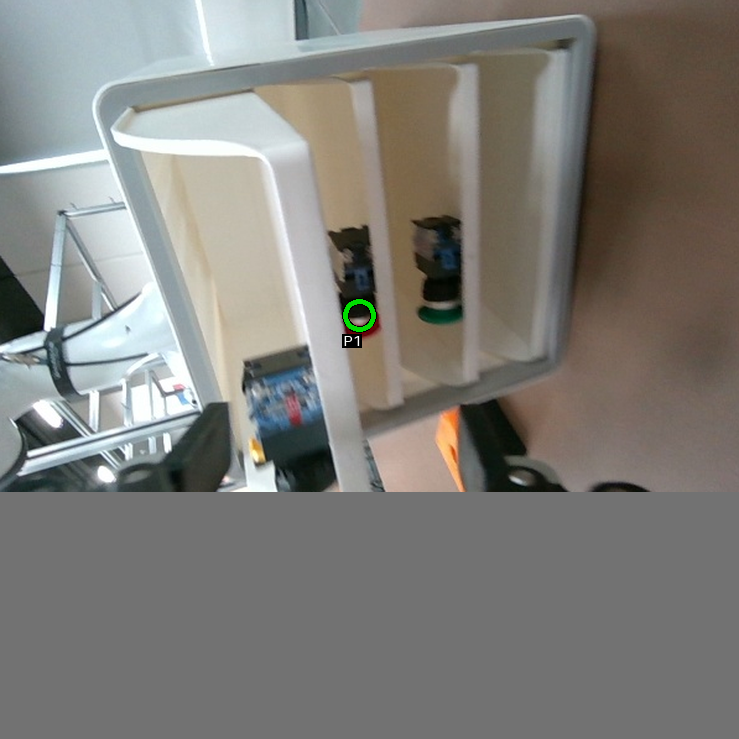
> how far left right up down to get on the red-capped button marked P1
Right: 0mm and up: 4mm
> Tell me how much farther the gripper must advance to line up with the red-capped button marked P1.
Approximately 183mm
